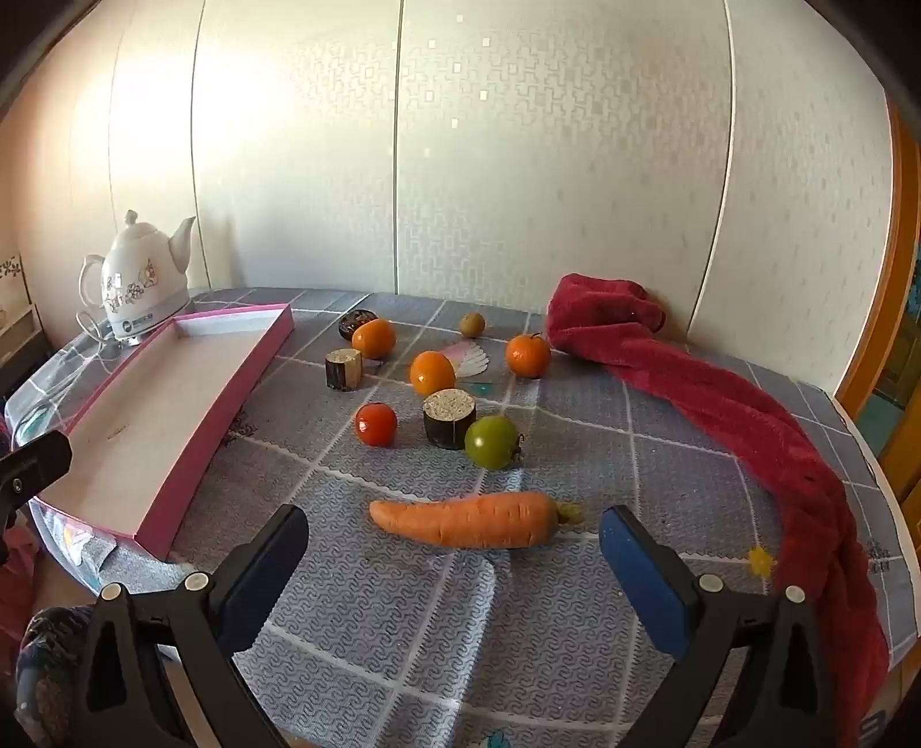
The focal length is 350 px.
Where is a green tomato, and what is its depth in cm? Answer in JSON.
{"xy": [490, 442], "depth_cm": 20.7}
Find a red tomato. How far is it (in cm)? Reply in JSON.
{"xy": [375, 419], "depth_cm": 22.4}
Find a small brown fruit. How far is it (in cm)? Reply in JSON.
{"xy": [471, 325], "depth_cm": 34.5}
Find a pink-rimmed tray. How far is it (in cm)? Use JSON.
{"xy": [193, 388], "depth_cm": 27.3}
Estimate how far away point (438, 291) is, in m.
0.441
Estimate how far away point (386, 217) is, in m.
0.395
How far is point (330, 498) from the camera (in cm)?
19.6
